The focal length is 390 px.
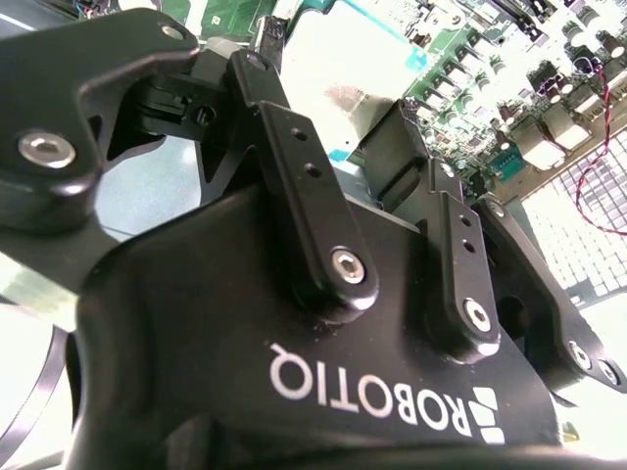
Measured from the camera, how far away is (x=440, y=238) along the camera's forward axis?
0.331ft

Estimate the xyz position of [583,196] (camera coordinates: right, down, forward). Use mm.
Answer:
(176, -24, 248)

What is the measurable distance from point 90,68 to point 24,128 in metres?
0.024

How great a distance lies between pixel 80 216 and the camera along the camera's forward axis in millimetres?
69

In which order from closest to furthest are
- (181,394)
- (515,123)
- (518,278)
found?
(181,394), (518,278), (515,123)

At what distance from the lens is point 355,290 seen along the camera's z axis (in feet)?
0.229

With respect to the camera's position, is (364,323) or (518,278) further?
(518,278)

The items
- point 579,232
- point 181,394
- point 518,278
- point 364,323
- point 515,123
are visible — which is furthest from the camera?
point 515,123

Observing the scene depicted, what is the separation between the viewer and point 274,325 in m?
0.067

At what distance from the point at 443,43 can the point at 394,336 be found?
0.220 meters

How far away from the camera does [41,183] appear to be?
0.060 m

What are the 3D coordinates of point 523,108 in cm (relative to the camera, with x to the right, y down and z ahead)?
(15.0, -8.9, 27.2)

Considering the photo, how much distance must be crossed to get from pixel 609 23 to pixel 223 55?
23.5 centimetres

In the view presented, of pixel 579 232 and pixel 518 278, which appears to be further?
pixel 579 232

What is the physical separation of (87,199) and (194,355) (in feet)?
0.110

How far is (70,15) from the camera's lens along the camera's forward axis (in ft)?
0.785

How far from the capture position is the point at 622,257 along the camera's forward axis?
0.214m

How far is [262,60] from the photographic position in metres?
0.123

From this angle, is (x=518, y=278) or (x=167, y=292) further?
(x=518, y=278)

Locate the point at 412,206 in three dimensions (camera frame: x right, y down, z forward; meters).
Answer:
(0.034, -0.009, 0.131)

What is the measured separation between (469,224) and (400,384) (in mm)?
56

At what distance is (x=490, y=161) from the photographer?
309mm

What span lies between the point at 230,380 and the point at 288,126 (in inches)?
2.38
